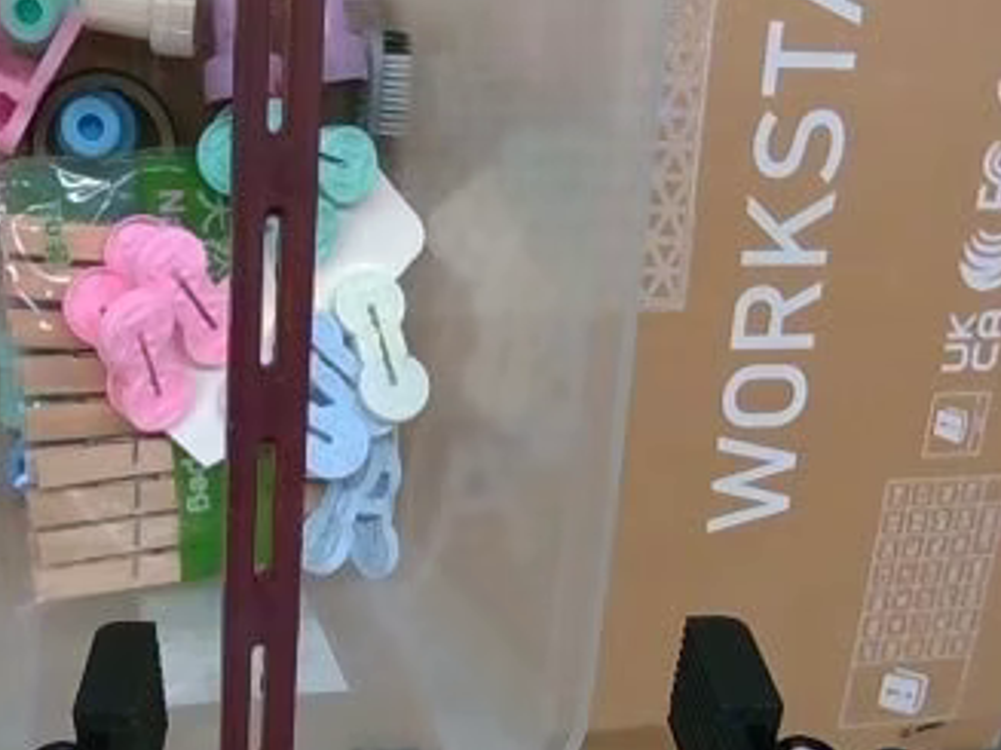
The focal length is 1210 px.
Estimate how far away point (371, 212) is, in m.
0.409
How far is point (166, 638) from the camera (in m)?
0.406
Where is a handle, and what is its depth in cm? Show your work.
Position in the image: (258, 350)
Edges: (228, 338), (311, 340)
Size in the image = √((311 - 228)² + (340 - 338)²) = 83 px
True size ≈ 1.8 cm
Depth = focal length × true size / size in the image = 1210 × 1.8 / 83 = 26.2 cm
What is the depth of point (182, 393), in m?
0.392
